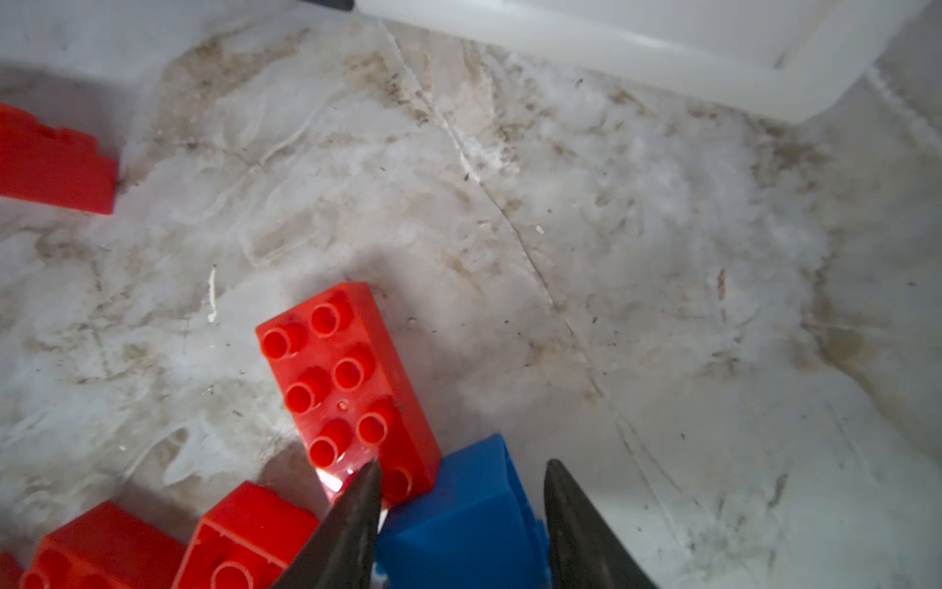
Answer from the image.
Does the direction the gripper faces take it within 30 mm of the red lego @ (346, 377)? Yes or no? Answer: no
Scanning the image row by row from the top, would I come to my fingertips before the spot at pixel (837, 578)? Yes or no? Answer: yes
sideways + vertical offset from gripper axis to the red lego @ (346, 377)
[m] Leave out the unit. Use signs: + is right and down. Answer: [-0.034, -0.022]
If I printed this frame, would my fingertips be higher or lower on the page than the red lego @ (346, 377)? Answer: lower
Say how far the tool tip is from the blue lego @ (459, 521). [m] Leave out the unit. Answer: 0.013
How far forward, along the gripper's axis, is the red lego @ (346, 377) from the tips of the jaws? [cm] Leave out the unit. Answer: 1.6
